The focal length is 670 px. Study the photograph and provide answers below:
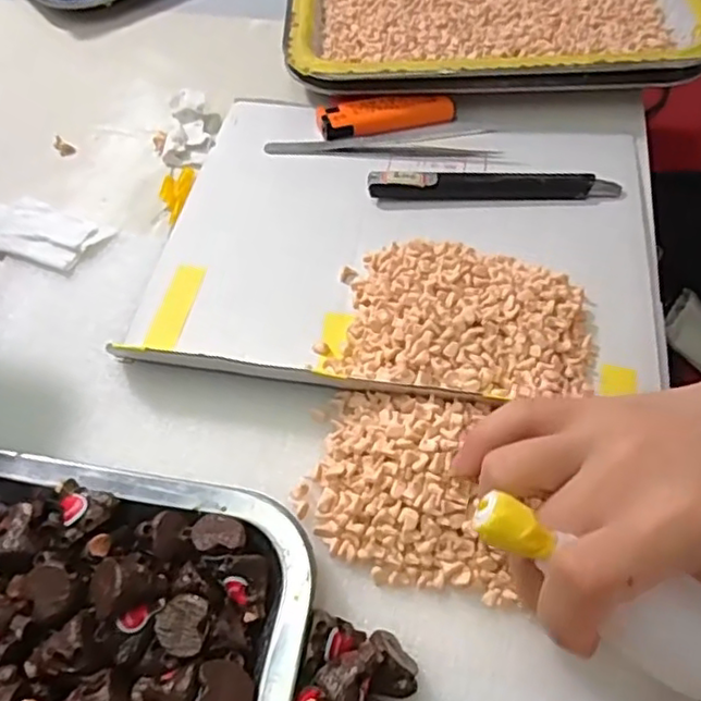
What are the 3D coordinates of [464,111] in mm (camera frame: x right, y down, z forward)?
(69, -146, 411)

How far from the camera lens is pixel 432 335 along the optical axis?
0.29m

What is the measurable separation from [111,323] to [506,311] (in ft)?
0.62

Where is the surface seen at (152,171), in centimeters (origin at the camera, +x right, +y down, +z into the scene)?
(-11.7, -10.6, 39.7)

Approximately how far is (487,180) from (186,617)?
0.861 feet

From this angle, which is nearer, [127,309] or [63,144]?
[127,309]

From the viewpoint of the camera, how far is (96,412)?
0.987 ft

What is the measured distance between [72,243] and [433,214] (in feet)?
0.62

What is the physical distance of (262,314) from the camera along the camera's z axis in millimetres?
328

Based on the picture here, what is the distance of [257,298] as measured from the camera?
33.3 centimetres

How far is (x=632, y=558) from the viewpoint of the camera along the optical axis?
0.613 ft

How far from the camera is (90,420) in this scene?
0.30 metres

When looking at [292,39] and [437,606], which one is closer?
[437,606]

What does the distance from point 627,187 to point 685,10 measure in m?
0.15

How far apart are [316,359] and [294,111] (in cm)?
19.1

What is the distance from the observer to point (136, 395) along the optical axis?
0.30m

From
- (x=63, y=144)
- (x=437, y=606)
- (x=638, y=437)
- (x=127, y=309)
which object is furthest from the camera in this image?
(x=63, y=144)

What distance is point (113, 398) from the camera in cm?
30.4

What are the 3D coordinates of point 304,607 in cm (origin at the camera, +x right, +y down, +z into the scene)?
(-1.6, 8.9, 23.3)

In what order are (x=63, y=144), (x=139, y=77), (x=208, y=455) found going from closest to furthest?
(x=208, y=455), (x=63, y=144), (x=139, y=77)

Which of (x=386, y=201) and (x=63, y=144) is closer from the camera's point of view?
(x=386, y=201)

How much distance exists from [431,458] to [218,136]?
9.93 inches

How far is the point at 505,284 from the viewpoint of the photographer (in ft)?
1.02
